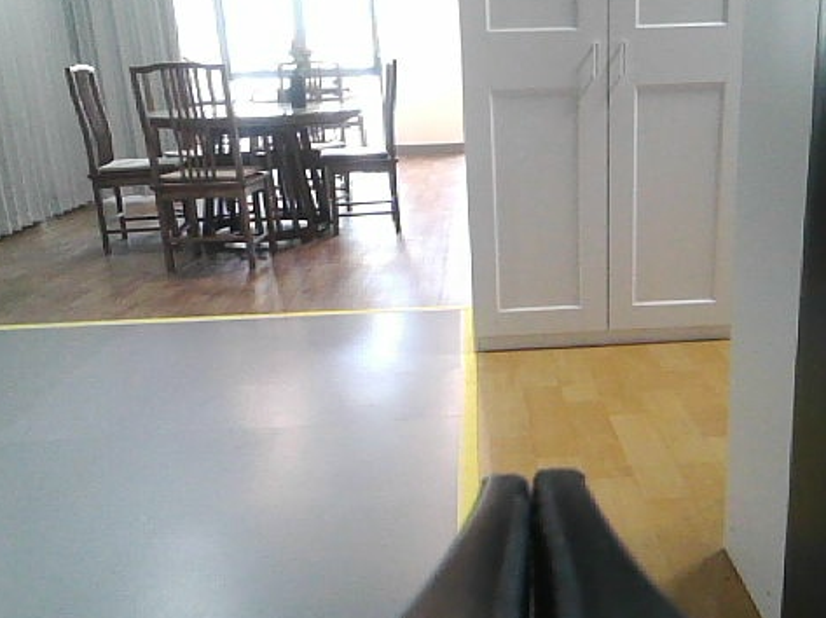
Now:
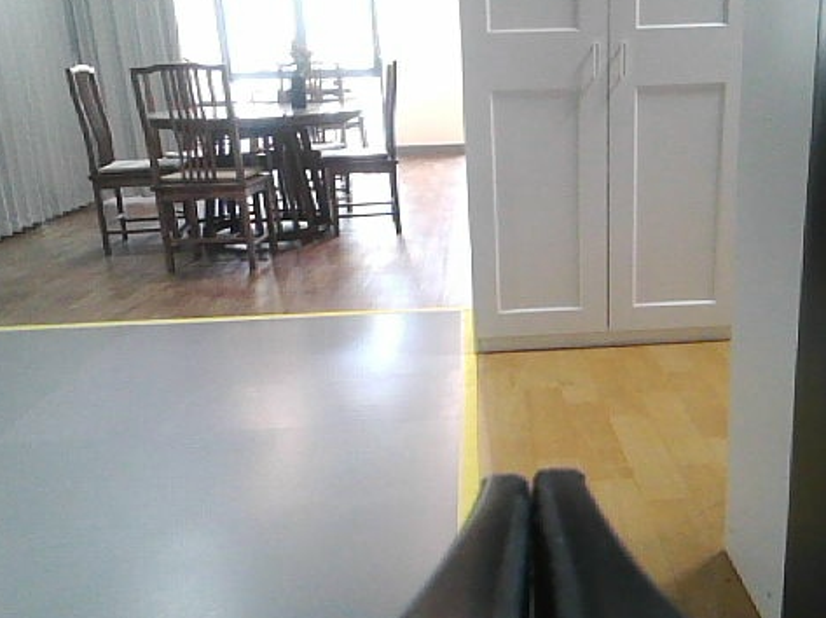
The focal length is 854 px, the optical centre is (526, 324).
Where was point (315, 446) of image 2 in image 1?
[315, 444]
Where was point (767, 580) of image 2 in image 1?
[766, 578]
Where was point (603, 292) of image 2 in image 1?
[603, 291]
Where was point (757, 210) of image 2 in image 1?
[756, 209]
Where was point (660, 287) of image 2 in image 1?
[660, 286]
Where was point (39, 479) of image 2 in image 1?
[39, 478]
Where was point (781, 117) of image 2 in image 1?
[781, 117]
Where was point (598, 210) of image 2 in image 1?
[597, 209]
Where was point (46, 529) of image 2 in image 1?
[46, 528]
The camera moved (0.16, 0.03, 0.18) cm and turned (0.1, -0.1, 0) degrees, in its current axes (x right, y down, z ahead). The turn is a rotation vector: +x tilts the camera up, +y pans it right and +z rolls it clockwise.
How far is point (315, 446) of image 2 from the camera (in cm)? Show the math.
Same point in image 1: (315, 444)
Lens distortion: small
With the camera's turn undone = (315, 444) rotated by (-0.1, 0.1, 0) degrees = (317, 445)
Parallax in x = 317 - 315 = 2 px, too small to triangulate
Depth by eye ≈ 223.0 cm
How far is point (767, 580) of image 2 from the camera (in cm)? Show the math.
Same point in image 1: (766, 578)
Lens distortion: small
With the camera's turn undone = (766, 578) rotated by (-0.1, 0.1, 0) degrees = (768, 580)
Parallax in x = 768 - 767 = 1 px, too small to triangulate
Depth by eye ≈ 143.8 cm
